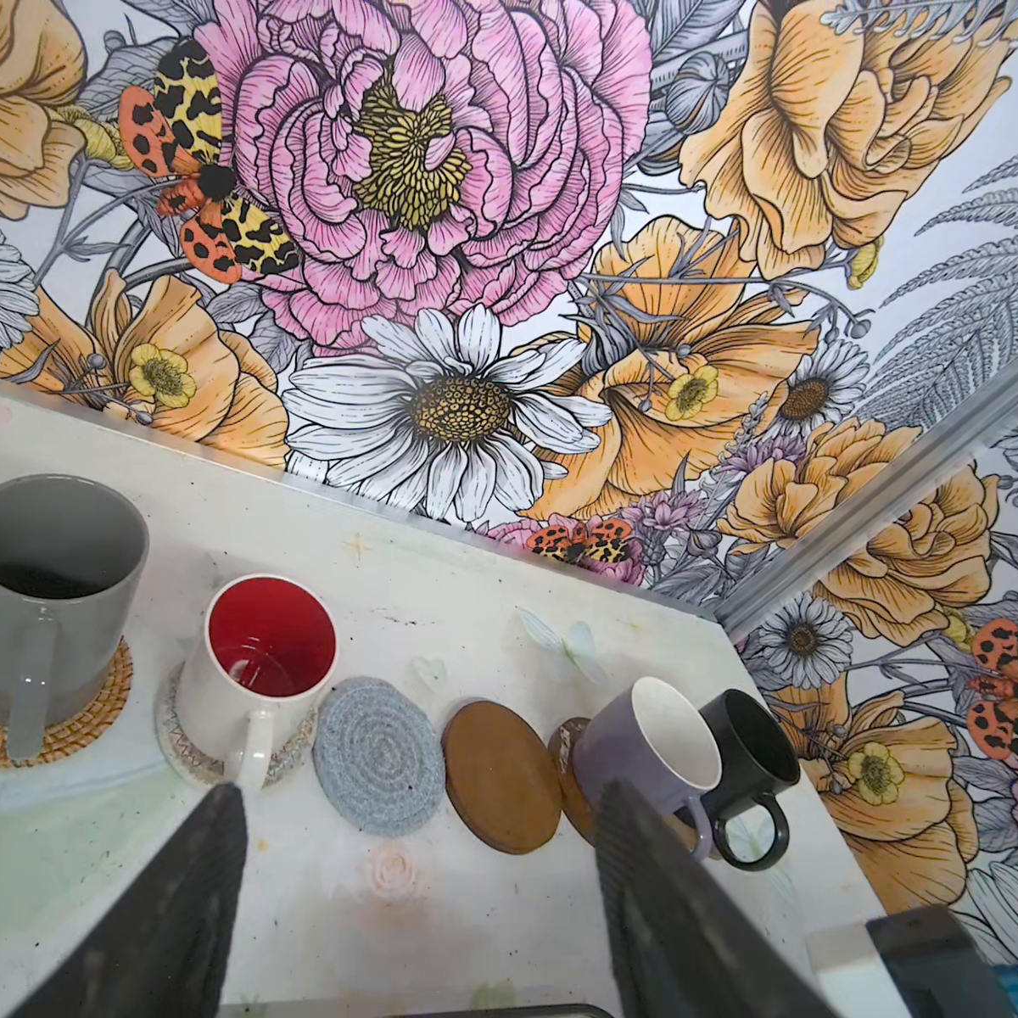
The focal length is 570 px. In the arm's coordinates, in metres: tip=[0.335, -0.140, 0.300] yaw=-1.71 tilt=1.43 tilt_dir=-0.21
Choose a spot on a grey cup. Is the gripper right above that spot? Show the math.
Grey cup: at (52, 535)
Where the gripper would land: below the picture
Offset right in the picture ≈ -0.129 m
Offset up in the picture ≈ 0.204 m
Picture right, in the arm's axes = (cos(yaw), sin(yaw)) = (cos(-1.71), sin(-1.71)) = (-0.139, -0.990)
Picture up, in the arm's axes = (-sin(yaw), cos(yaw)) = (0.990, -0.139)
Move = offset right · picture right + offset up · picture up = -0.129 · (-0.139, -0.990) + 0.204 · (0.990, -0.139) = (0.220, 0.099) m
Target = tip + move = (0.335, -0.140) + (0.220, 0.099) = (0.555, -0.041) m
Distance to move = √(0.220² + 0.099²) = 0.241 m
Lined up (within 0.02 m)? 0.241 ≥ 0.02, so no
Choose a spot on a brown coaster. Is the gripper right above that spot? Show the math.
Brown coaster: at (505, 793)
Where the gripper would land: below the picture
Offset right in the picture ≈ 0.222 m
Offset up in the picture ≈ 0.185 m
Picture right, in the arm's axes = (cos(yaw), sin(yaw)) = (cos(-1.71), sin(-1.71)) = (-0.139, -0.990)
Picture up, in the arm's axes = (-sin(yaw), cos(yaw)) = (0.990, -0.139)
Move = offset right · picture right + offset up · picture up = 0.222 · (-0.139, -0.990) + 0.185 · (0.990, -0.139) = (0.152, -0.245) m
Target = tip + move = (0.335, -0.140) + (0.152, -0.245) = (0.487, -0.385) m
Distance to move = √(0.152² + (-0.245)²) = 0.288 m
Lined up (within 0.02 m)? 0.288 ≥ 0.02, so no
